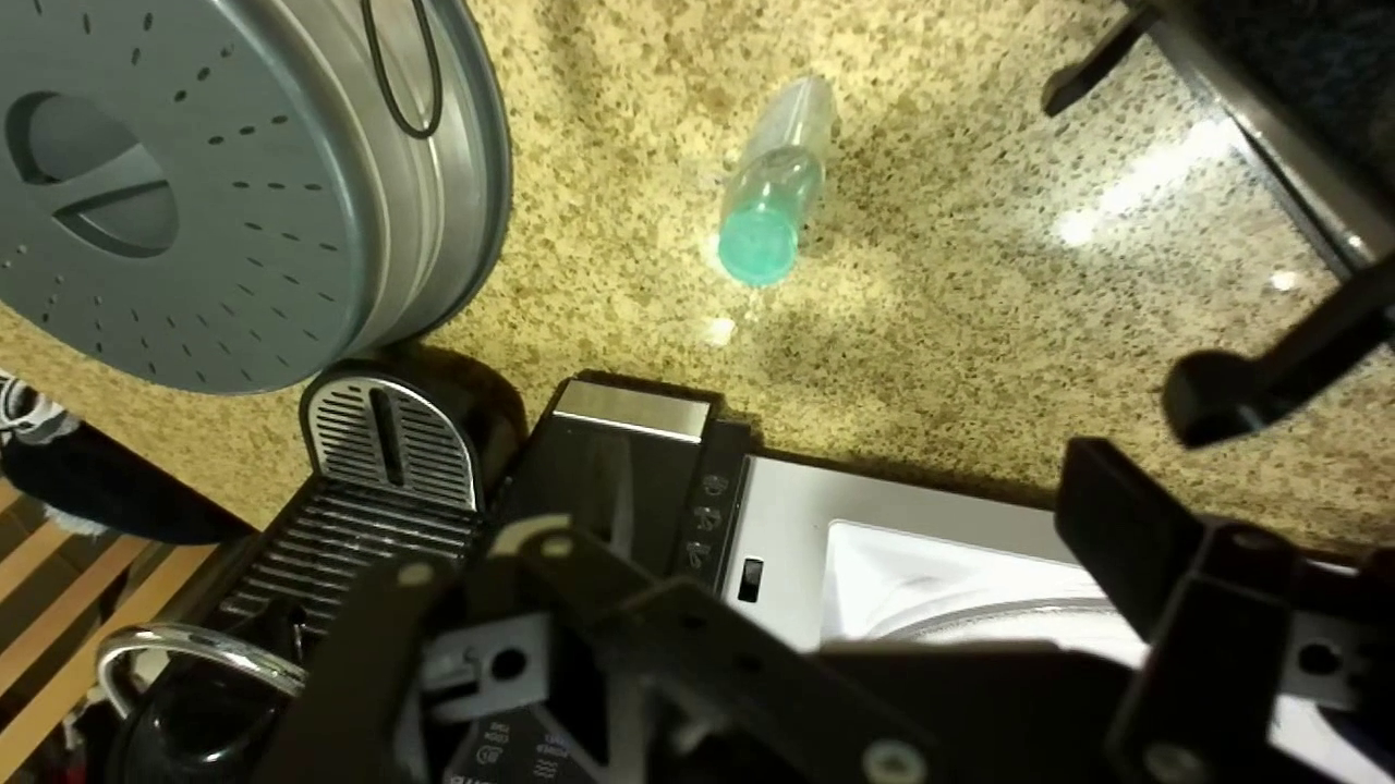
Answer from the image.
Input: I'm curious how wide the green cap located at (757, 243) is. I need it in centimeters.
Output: I'd put it at 2.2 cm.
